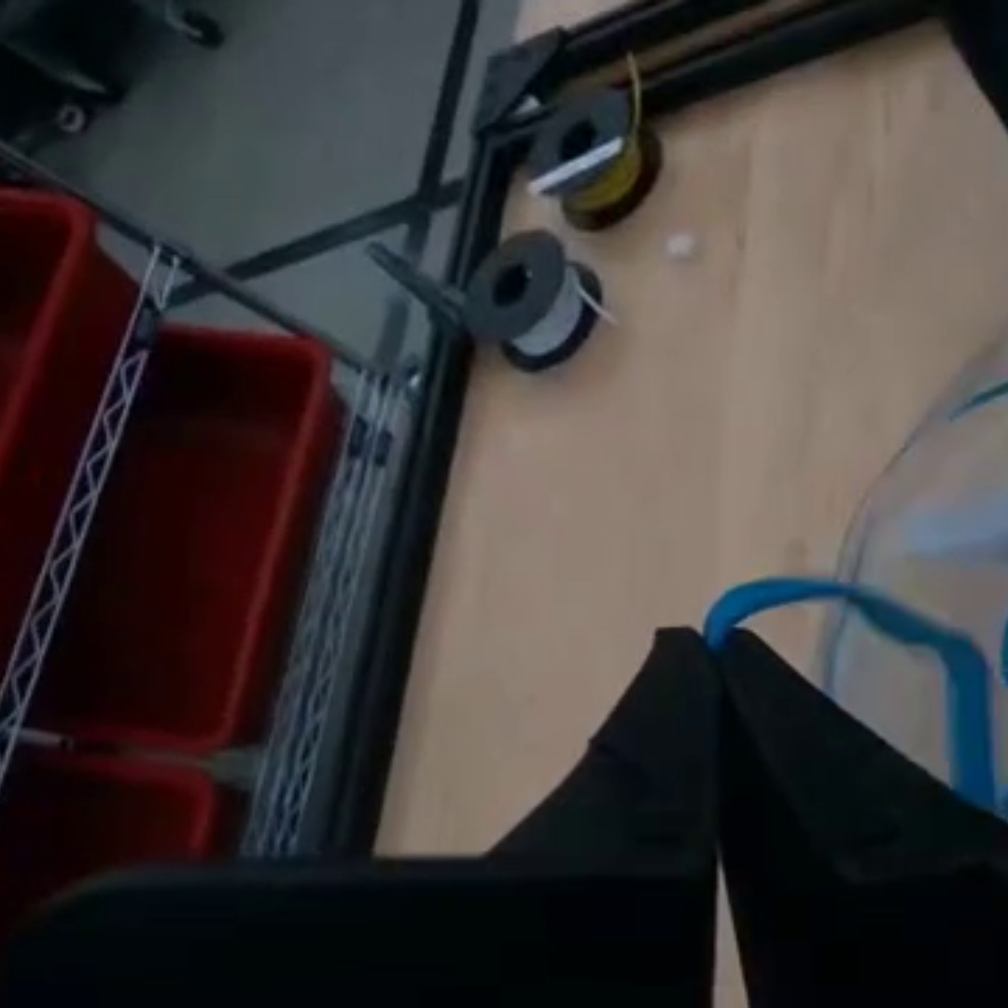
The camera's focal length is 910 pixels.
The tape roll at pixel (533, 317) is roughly 7.0 cm across.
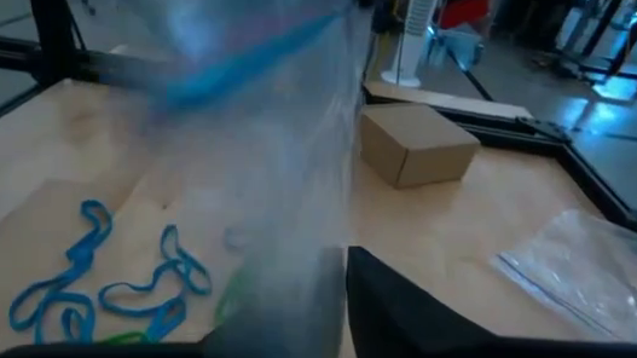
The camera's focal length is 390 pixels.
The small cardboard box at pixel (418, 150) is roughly 13.2 cm across.
